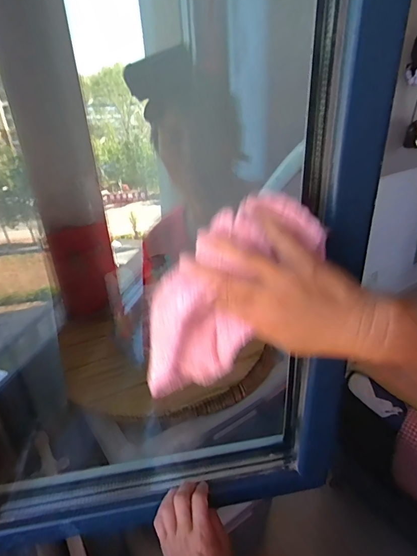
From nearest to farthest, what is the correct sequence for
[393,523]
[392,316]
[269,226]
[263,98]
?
1. [392,316]
2. [269,226]
3. [393,523]
4. [263,98]

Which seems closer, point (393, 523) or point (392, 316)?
point (392, 316)

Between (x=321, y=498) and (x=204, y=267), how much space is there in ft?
6.44

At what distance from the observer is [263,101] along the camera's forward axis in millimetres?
1483

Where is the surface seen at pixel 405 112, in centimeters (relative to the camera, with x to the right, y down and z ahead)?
(115.7, -97.3, 210.5)

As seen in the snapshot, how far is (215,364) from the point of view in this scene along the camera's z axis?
1.091ft

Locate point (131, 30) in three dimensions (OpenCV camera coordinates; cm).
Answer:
(-32.6, -105.1, 151.9)

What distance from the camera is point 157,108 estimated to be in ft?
2.00

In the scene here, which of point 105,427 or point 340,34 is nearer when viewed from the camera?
point 340,34

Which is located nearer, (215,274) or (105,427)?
(215,274)

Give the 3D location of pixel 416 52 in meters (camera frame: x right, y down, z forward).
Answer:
(1.163, -1.259, 2.003)

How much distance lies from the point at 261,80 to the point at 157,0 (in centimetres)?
52.1

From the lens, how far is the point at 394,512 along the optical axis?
1.22 metres

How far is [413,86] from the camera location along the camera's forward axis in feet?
6.42

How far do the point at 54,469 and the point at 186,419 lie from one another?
282 mm

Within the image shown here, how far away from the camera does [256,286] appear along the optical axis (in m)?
0.29

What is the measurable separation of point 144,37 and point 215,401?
1.52m

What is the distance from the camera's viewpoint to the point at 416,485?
100.4cm

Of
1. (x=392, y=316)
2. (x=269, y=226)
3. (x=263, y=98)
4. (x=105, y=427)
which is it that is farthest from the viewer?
(x=263, y=98)

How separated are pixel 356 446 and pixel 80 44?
1.89 meters

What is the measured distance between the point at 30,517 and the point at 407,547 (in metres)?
1.34

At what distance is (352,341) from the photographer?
10.64 inches

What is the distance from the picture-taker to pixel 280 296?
0.28 metres
